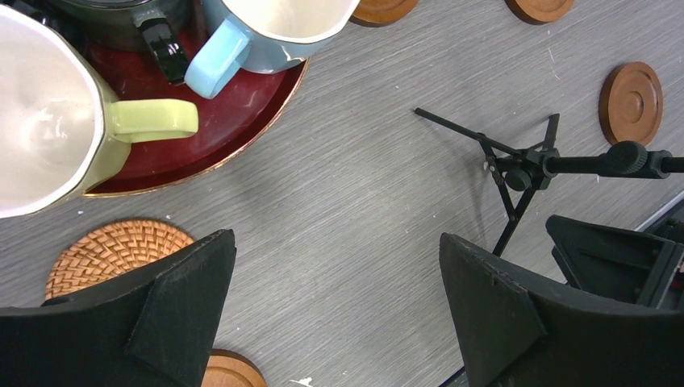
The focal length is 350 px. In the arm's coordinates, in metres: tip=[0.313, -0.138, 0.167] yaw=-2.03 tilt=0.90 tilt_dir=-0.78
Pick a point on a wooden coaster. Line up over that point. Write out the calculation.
Wooden coaster: pixel (127, 243)
Spot straight below the gripper: (272, 211)
Offset right in the image ≈ -0.106 m
Offset up in the image ≈ -0.020 m
Image right, in the arm's axes = (cos(yaw), sin(yaw)) = (cos(-2.03), sin(-2.03)) = (-0.443, -0.896)
Image up, in the arm's axes = (-sin(yaw), cos(yaw)) = (0.896, -0.443)
Move = offset right × image right + offset up × image up = -0.106 × (-0.443, -0.896) + (-0.020) × (0.896, -0.443) = (0.029, 0.104) m
New position = tip + move = (0.313, -0.138) + (0.029, 0.104) = (0.342, -0.034) m
Distance to move = √(0.029² + 0.104²) = 0.108 m
Lined up to begin with (within 0.02 m)? 0.108 ≥ 0.02, so no
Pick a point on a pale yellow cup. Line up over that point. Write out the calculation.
Pale yellow cup: pixel (69, 131)
Spot straight below the gripper: (272, 211)
Offset right in the image ≈ -0.135 m
Offset up in the image ≈ 0.058 m
Image right, in the arm's axes = (cos(yaw), sin(yaw)) = (cos(-2.03), sin(-2.03)) = (-0.443, -0.896)
Image up, in the arm's axes = (-sin(yaw), cos(yaw)) = (0.896, -0.443)
Move = offset right × image right + offset up × image up = -0.135 × (-0.443, -0.896) + 0.058 × (0.896, -0.443) = (0.112, 0.095) m
New position = tip + move = (0.313, -0.138) + (0.112, 0.095) = (0.425, -0.043) m
Distance to move = √(0.112² + 0.095²) = 0.147 m
Lined up to begin with (within 0.02 m)? 0.147 ≥ 0.02, so no
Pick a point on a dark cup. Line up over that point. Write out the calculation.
Dark cup: pixel (131, 26)
Spot straight below the gripper: (272, 211)
Offset right in the image ≈ -0.088 m
Offset up in the image ≈ 0.107 m
Image right, in the arm's axes = (cos(yaw), sin(yaw)) = (cos(-2.03), sin(-2.03)) = (-0.443, -0.896)
Image up, in the arm's axes = (-sin(yaw), cos(yaw)) = (0.896, -0.443)
Move = offset right × image right + offset up × image up = -0.088 × (-0.443, -0.896) + 0.107 × (0.896, -0.443) = (0.135, 0.031) m
New position = tip + move = (0.313, -0.138) + (0.135, 0.031) = (0.448, -0.107) m
Distance to move = √(0.135² + 0.031²) = 0.139 m
Lined up to begin with (within 0.02 m)? 0.139 ≥ 0.02, so no
